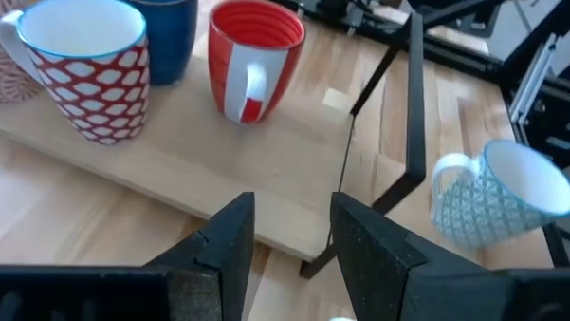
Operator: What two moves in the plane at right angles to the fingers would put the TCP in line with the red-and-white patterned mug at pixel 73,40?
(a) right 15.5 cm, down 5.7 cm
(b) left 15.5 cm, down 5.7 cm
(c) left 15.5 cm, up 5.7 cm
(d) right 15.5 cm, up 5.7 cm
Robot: (c) left 15.5 cm, up 5.7 cm
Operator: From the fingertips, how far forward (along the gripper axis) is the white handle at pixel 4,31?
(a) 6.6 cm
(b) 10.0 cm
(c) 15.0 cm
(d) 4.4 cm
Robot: (c) 15.0 cm
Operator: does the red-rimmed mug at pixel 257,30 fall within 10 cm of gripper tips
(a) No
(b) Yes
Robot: (a) No
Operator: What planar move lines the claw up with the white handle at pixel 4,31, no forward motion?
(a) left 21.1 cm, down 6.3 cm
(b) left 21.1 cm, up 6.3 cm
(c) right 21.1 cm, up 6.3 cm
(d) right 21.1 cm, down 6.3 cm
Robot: (b) left 21.1 cm, up 6.3 cm
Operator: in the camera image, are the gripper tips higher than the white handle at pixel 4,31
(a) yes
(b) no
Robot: (b) no
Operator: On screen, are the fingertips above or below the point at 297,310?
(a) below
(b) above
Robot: (b) above
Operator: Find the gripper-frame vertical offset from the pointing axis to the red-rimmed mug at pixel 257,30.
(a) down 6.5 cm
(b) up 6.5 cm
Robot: (b) up 6.5 cm
